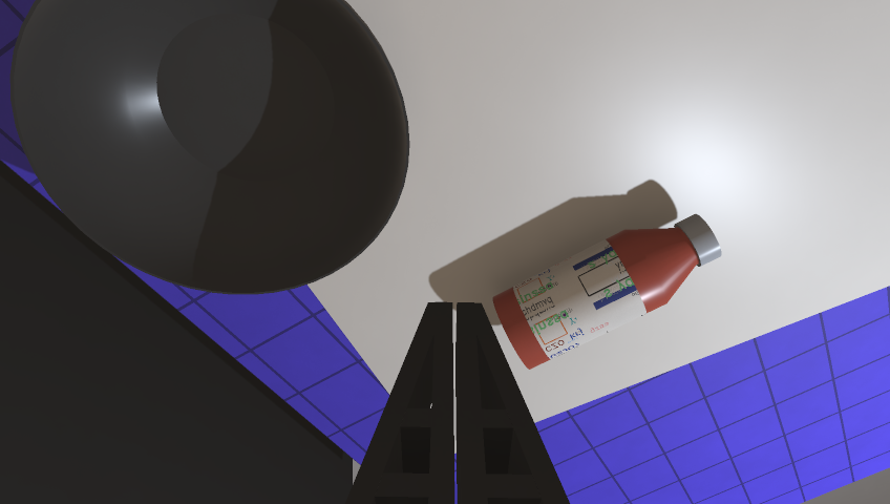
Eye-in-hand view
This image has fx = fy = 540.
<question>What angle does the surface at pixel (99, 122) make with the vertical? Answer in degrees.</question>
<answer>37</answer>
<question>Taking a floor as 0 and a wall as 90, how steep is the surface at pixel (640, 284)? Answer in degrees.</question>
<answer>25</answer>
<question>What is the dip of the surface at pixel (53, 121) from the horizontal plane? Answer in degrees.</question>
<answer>73</answer>
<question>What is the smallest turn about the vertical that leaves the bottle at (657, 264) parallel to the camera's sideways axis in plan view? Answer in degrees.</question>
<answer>29</answer>
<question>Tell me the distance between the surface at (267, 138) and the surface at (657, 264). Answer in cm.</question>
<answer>22.9</answer>
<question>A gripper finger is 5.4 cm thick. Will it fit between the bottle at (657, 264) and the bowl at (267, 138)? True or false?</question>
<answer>true</answer>
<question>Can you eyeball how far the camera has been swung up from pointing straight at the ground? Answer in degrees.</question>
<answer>34</answer>
